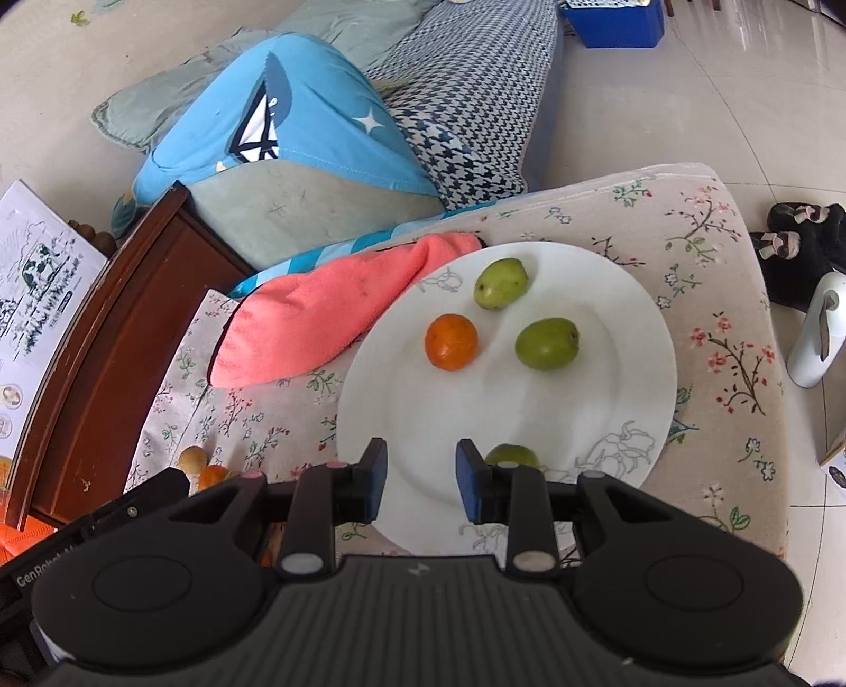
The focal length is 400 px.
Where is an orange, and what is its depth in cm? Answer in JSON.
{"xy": [450, 337], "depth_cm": 22.3}
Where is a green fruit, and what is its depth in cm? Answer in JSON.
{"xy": [548, 344], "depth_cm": 19.2}
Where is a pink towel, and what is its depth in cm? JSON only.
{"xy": [295, 323], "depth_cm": 33.0}
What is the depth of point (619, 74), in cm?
91.0
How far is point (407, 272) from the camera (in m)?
0.298
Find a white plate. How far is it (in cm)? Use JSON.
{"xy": [603, 411], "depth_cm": 17.9}
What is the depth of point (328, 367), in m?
0.315
